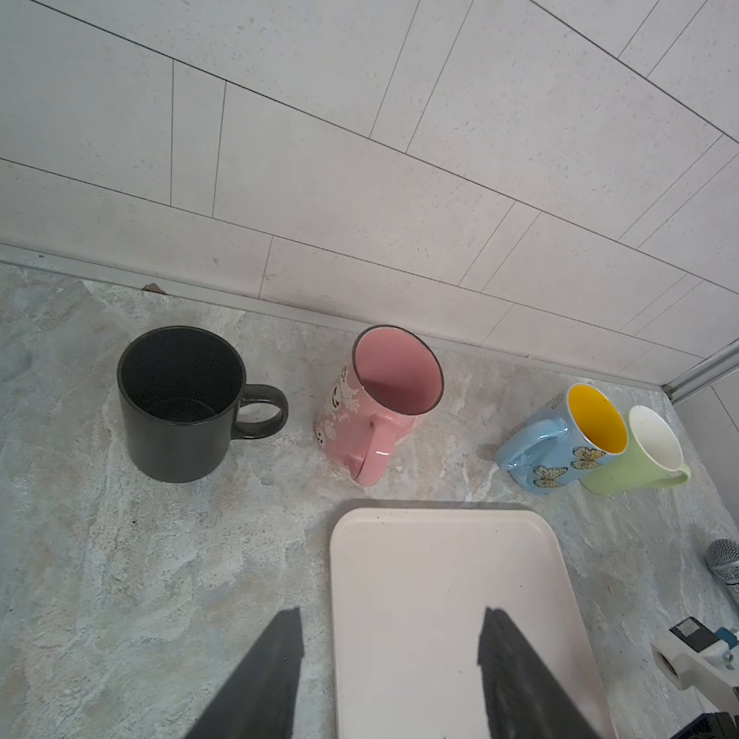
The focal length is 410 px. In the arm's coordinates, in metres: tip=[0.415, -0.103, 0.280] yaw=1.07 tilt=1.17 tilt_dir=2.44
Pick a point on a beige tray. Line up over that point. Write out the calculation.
Beige tray: at (421, 565)
Where the gripper would land: (233, 694)
Error right in the picture ~ 0.147 m
Error up in the picture ~ 0.095 m
Picture right, in the arm's axes = (cos(yaw), sin(yaw)) = (cos(1.07), sin(1.07)) = (0.480, 0.877)
Picture up, in the arm's axes = (-sin(yaw), cos(yaw)) = (-0.877, 0.480)
Move = error right * picture right + error up * picture up = 0.147 * (0.480, 0.877) + 0.095 * (-0.877, 0.480) = (-0.013, 0.175) m
Goal = tip + move = (0.415, -0.103) + (-0.013, 0.175) = (0.402, 0.072) m
Distance to move = sqrt((-0.013)**2 + 0.175**2) = 0.175 m
Lined up before the move (within 0.02 m)? 0.175 >= 0.02, so no
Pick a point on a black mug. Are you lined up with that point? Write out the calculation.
Black mug: at (187, 391)
Where the gripper would land: (233, 694)
Error right in the picture ~ -0.087 m
Error up in the picture ~ 0.199 m
Picture right, in the arm's axes = (cos(yaw), sin(yaw)) = (cos(1.07), sin(1.07)) = (0.480, 0.877)
Picture up, in the arm's axes = (-sin(yaw), cos(yaw)) = (-0.877, 0.480)
Move = error right * picture right + error up * picture up = -0.087 * (0.480, 0.877) + 0.199 * (-0.877, 0.480) = (-0.216, 0.019) m
Goal = tip + move = (0.415, -0.103) + (-0.216, 0.019) = (0.199, -0.084) m
Distance to move = sqrt((-0.216)**2 + 0.019**2) = 0.217 m
Lined up (within 0.02 m)? 0.217 >= 0.02, so no
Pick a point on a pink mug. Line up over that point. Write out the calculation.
Pink mug: at (388, 367)
Where the gripper would land: (233, 694)
Error right in the picture ~ 0.078 m
Error up in the picture ~ 0.239 m
Picture right, in the arm's axes = (cos(yaw), sin(yaw)) = (cos(1.07), sin(1.07)) = (0.480, 0.877)
Picture up, in the arm's axes = (-sin(yaw), cos(yaw)) = (-0.877, 0.480)
Move = error right * picture right + error up * picture up = 0.078 * (0.480, 0.877) + 0.239 * (-0.877, 0.480) = (-0.172, 0.183) m
Goal = tip + move = (0.415, -0.103) + (-0.172, 0.183) = (0.243, 0.080) m
Distance to move = sqrt((-0.172)**2 + 0.183**2) = 0.251 m
Lined up before the move (within 0.02 m)? 0.251 >= 0.02, so no
